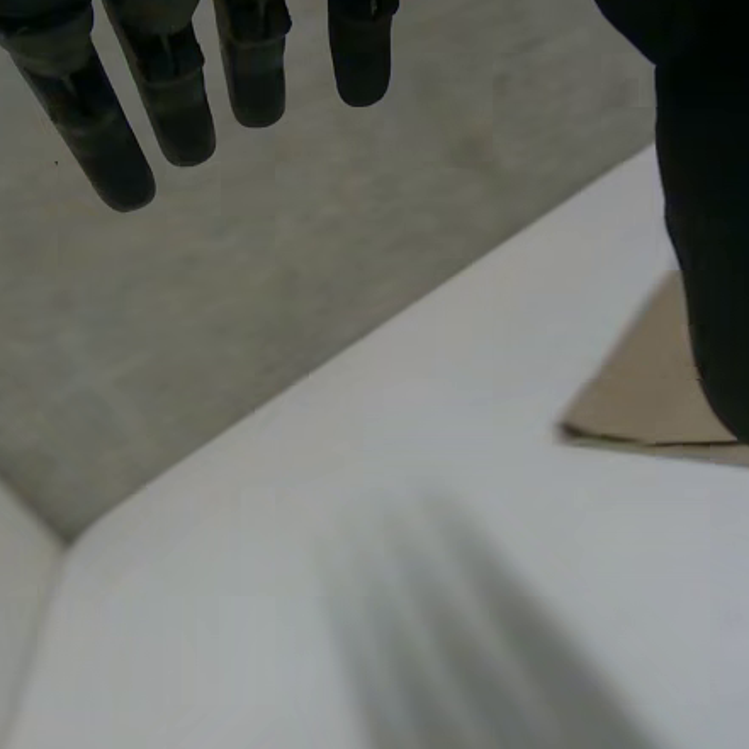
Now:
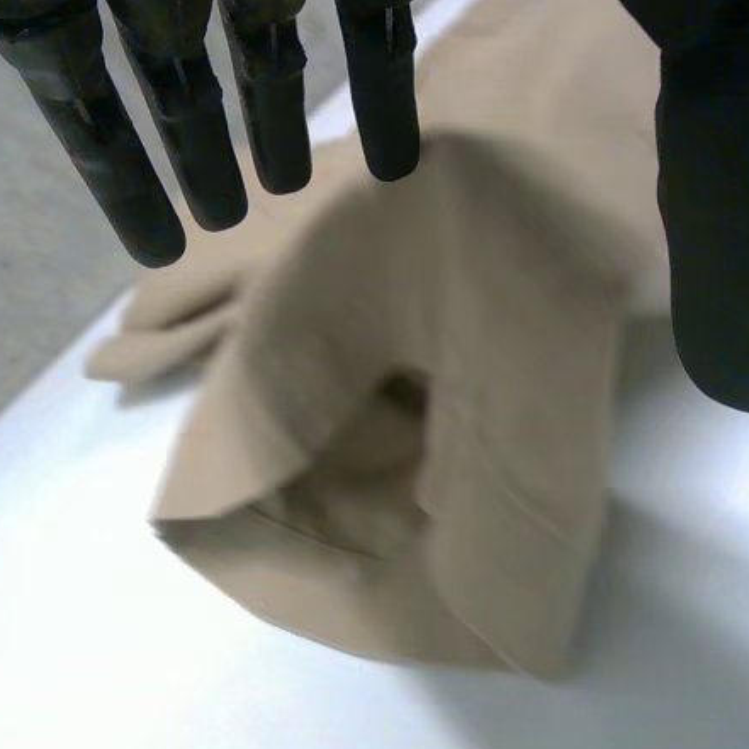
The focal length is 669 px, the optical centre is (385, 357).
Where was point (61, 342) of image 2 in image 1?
[316, 360]
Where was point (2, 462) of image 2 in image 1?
[259, 467]
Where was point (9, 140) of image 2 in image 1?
[318, 168]
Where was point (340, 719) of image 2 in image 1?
out of view
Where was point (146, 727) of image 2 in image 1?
out of view
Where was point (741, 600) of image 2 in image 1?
out of view
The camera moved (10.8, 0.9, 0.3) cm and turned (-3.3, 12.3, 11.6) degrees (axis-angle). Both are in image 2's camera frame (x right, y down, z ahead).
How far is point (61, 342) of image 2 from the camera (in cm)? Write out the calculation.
In image 1: (316, 360)
Lens distortion: small
Corrected for the turn = (316, 360) rotated by (3.3, -12.3, -11.6) degrees = (164, 350)
Shift in x = 164 - 61 = 103 px
Pixels from centre = 164 - 385 = -221 px
Depth = (focal length × move right - pixels from centre × move ahead) / shift = (669 × 10.8 - (-221) × 0.3) / 103 = (7225.2 - (-66.3)) / 103 = 7291.5 / 103 = 70.8 cm
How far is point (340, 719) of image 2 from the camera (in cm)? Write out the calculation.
In image 1: out of view, so can't triangulate
Depth ≈ 20.4 cm
